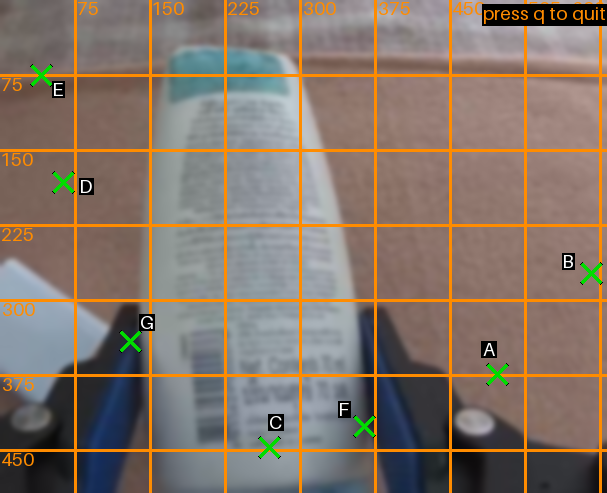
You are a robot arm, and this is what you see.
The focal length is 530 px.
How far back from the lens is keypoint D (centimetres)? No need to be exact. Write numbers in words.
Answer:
Nineteen centimetres
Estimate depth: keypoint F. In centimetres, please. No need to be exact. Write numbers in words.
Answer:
Ten centimetres
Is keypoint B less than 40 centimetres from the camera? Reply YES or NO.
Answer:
YES
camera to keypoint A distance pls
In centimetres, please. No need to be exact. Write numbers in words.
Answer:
Sixteen centimetres
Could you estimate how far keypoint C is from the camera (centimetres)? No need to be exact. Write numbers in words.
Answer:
Nine centimetres
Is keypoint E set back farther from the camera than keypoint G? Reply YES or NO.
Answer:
YES
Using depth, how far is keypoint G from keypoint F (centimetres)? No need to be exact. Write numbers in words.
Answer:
Five centimetres
